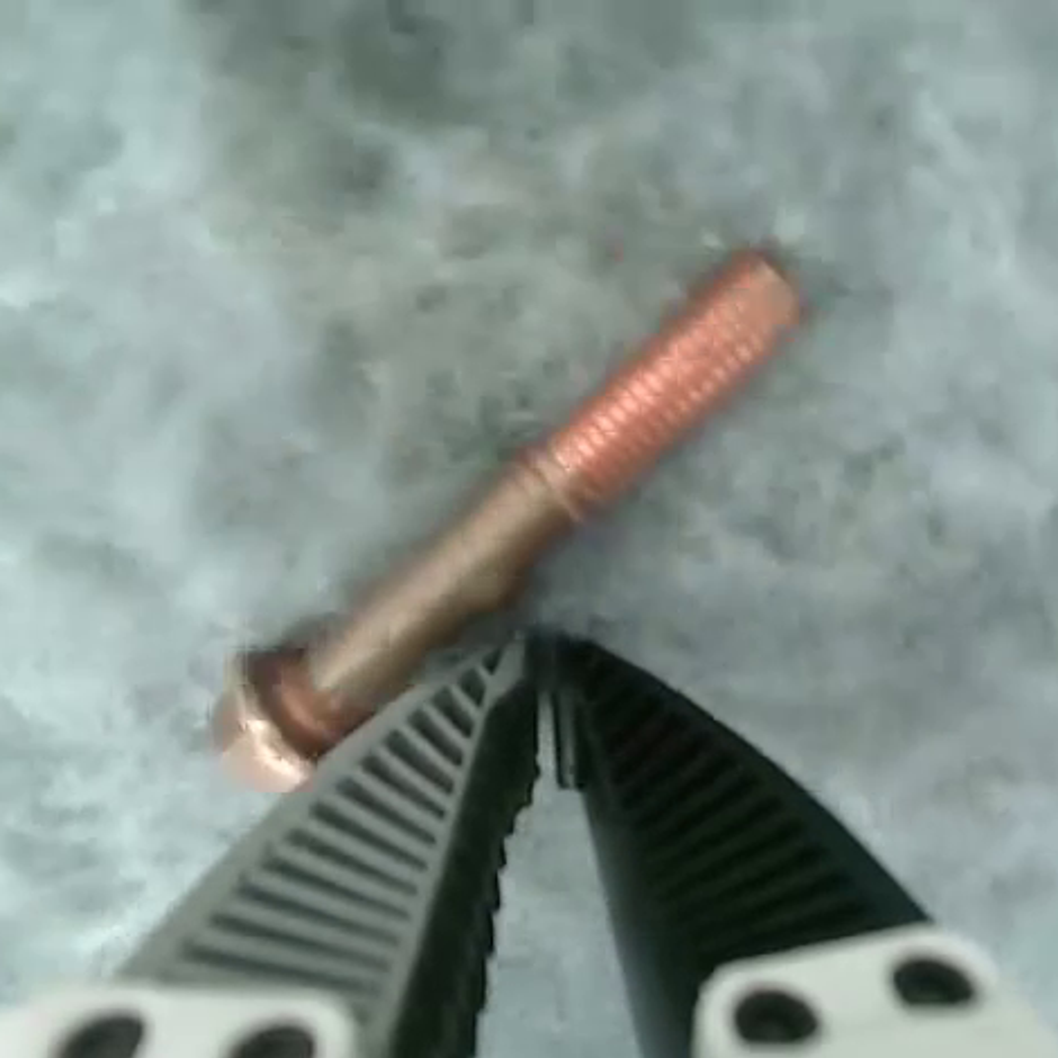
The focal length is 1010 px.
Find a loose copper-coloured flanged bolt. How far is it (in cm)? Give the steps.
Position in the image: (518, 507)
Endpoints: (227, 756), (777, 267)
Size in pixels = √((777 - 227)² + (756 - 267)²) = 736 px
Actual size ≈ 7.9 cm
Distance from the camera = focal length · actual size / size in pixels = 1010 · 7.9 / 736 = 10.8 cm
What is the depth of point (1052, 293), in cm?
10.1
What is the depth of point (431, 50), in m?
0.090
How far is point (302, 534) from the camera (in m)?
0.109
